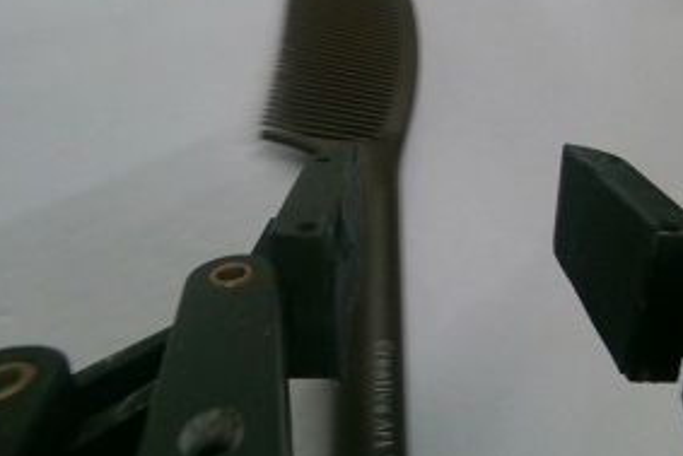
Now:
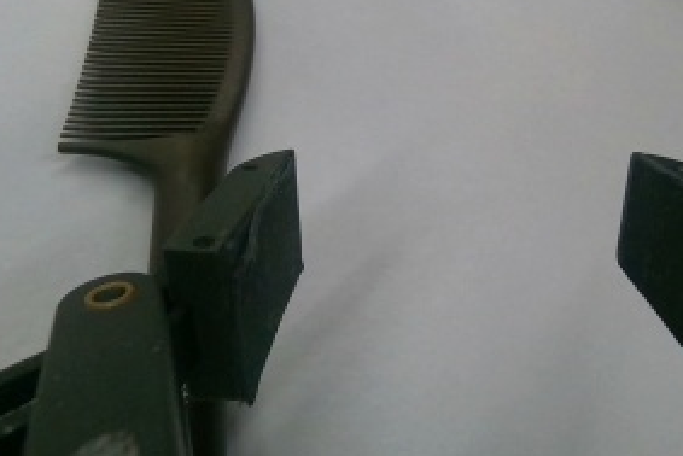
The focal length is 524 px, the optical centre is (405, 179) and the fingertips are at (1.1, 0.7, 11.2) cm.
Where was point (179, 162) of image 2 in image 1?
[362, 167]
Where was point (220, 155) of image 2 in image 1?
[395, 166]
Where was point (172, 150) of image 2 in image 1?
[355, 154]
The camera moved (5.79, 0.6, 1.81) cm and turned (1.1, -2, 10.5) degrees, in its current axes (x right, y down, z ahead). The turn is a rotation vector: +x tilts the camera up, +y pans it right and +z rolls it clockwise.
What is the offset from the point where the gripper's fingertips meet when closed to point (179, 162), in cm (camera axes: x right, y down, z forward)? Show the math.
Match in image 1: (362, 167)
Lens distortion: small
With the camera's turn undone = (362, 167) rotated by (-1.1, 2, -10.5) degrees = (380, 183)
Parallax in x = 380 - 179 = 201 px
Pixels from centre = 380 - 405 = -25 px
Depth = (focal length * move right - pixels from centre * move ahead) / parallax = (524 * 5.79 - (-25) * 1.81) / 201 = (3033.96 - (-45.25)) / 201 = 3079.21 / 201 = 15.3 cm
Right of the camera = (x - centre x) * depth / focal length = (179 - 405) * 15.3 / 524 = -6.6 cm
Down from the camera = (y - centre y) * depth / focal length = (162 - 179) * 15.3 / 524 = -0.5 cm
Offset = (right, down, depth) - fingertips = (-6.6, -0.5, 15.3) - (1.1, 0.7, 11.2) = (-7.7, -1.2, 4.1) cm
If I closed now, would that point be between the fingertips? no
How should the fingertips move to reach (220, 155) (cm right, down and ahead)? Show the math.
Match in image 1: (395, 166)
Lens distortion: small
With the camera's turn undone = (395, 166) rotated by (-1.1, 2, -10.5) degrees = (412, 176)
Parallax in x = 412 - 220 = 192 px
Pixels from centre = 412 - 405 = 7 px
Depth = (focal length * move right - pixels from centre * move ahead) / parallax = (524 * 5.79 - 7 * 1.81) / 192 = (3033.96 - 12.67) / 192 = 3021.29 / 192 = 15.7 cm
Right of the camera = (x - centre x) * depth / focal length = (220 - 405) * 15.7 / 524 = -5.5 cm
Down from the camera = (y - centre y) * depth / focal length = (155 - 179) * 15.7 / 524 = -0.7 cm
Offset = (right, down, depth) - fingertips = (-5.5, -0.7, 15.7) - (1.1, 0.7, 11.2) = (-6.6, -1.4, 4.5) cm
If I closed now, would that point be between the fingertips? no
